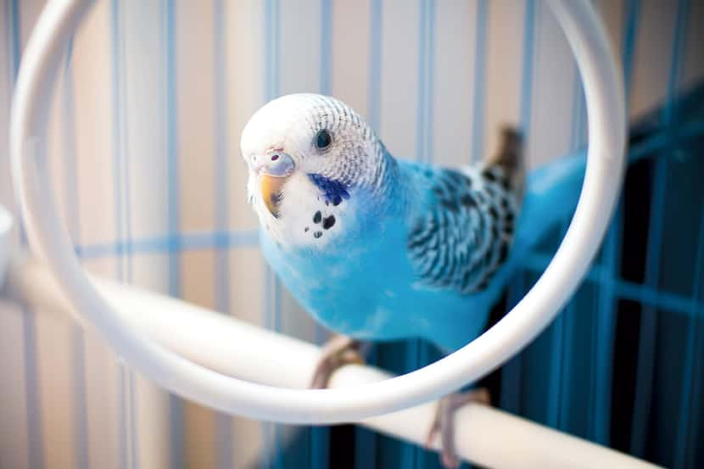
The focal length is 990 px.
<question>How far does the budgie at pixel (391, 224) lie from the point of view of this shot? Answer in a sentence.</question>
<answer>From the viewpoint of this photo, the budgie at pixel (391, 224) is 198 mm away.</answer>
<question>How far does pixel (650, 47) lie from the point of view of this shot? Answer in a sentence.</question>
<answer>From the viewpoint of this photo, pixel (650, 47) is 294 mm away.</answer>
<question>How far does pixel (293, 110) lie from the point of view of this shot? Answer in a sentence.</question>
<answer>From the viewpoint of this photo, pixel (293, 110) is 168 mm away.</answer>
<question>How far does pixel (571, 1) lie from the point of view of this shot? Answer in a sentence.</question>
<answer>From the viewpoint of this photo, pixel (571, 1) is 156 mm away.</answer>
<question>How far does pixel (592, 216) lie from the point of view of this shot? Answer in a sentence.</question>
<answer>From the viewpoint of this photo, pixel (592, 216) is 168 mm away.</answer>
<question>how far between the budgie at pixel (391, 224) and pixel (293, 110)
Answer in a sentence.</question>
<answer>Pixel (293, 110) lies at a distance from the budgie at pixel (391, 224) of about 40 mm.</answer>
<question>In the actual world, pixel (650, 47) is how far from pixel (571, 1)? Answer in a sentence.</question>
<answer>The distance from pixel (650, 47) to pixel (571, 1) is 150 mm.</answer>
